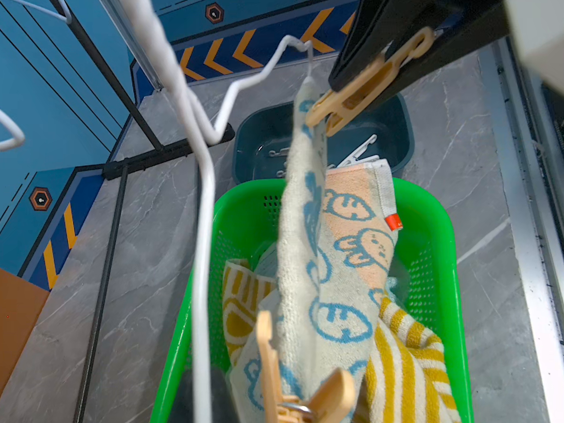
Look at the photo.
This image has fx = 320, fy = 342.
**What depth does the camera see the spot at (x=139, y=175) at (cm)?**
64.7 centimetres

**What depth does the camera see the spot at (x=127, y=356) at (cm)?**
44.4 centimetres

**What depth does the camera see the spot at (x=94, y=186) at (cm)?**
64.4 centimetres

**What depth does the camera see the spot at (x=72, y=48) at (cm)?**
58.8 centimetres

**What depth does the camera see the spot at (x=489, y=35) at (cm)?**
17.4 centimetres

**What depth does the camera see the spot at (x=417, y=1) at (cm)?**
16.3 centimetres

